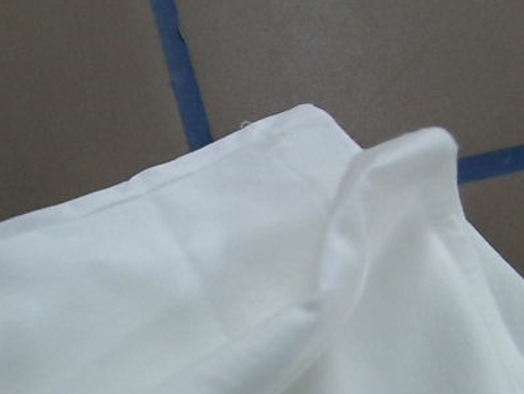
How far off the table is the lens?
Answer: Around 21 centimeters
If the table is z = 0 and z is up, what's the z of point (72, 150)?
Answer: Around 0 centimeters
